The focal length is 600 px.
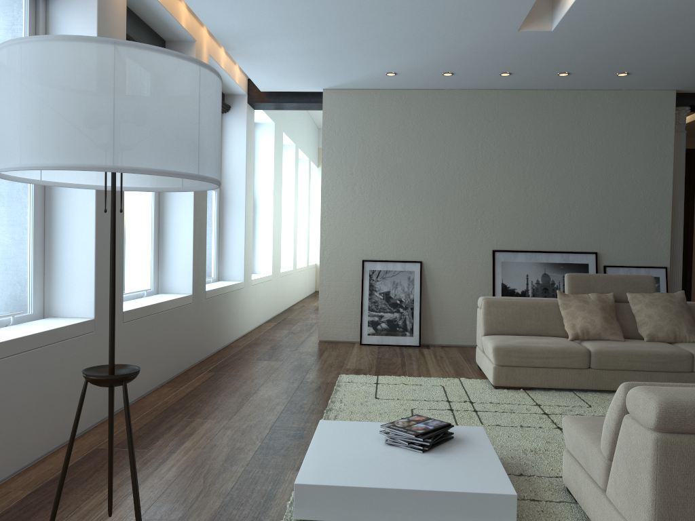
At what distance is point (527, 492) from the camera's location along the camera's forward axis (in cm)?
284

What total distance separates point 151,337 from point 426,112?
4.13 m

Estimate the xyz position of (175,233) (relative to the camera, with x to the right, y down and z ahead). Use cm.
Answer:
(-159, -25, 556)

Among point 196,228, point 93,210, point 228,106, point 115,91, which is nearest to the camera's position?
point 115,91

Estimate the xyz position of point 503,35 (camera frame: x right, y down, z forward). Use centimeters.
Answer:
(135, -194, 519)

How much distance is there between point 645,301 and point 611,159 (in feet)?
7.42

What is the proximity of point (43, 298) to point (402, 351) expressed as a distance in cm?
388

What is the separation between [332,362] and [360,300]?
4.43 ft

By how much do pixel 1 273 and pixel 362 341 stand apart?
14.0ft

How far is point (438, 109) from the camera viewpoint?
7.01 meters

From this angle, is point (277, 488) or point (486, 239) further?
point (486, 239)

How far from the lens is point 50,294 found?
147 inches

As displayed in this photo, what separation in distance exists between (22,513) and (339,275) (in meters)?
4.85

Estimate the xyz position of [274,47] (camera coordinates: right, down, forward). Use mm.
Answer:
(-684, -1996, 5646)

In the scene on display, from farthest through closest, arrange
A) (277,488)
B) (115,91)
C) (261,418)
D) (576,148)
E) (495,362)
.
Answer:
(576,148)
(495,362)
(261,418)
(277,488)
(115,91)

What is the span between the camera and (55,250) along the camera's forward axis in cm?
373

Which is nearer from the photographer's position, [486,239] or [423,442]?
[423,442]

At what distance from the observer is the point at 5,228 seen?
3364 mm

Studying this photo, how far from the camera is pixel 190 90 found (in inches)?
71.5

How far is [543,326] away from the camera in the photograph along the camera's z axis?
5340 mm

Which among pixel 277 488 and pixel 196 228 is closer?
pixel 277 488

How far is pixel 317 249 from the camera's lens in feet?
48.1

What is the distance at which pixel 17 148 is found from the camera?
1.69 meters
